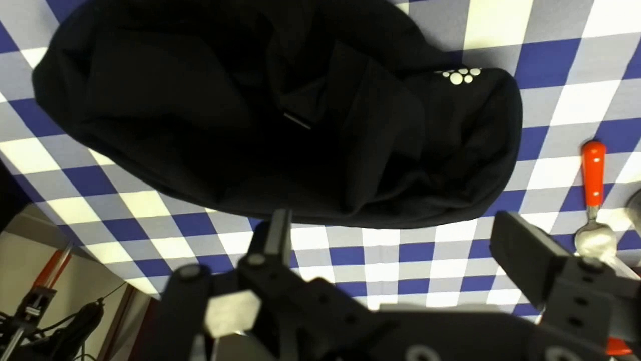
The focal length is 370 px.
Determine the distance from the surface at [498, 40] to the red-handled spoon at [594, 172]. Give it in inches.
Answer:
7.0 inches
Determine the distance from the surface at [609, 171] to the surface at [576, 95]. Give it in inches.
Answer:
4.3 inches
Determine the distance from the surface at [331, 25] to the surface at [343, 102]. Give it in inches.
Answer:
2.1 inches
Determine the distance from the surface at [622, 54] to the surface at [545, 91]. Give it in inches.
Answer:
2.3 inches
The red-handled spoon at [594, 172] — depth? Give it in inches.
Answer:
14.2 inches
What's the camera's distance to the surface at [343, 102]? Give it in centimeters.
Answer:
23.8 centimeters
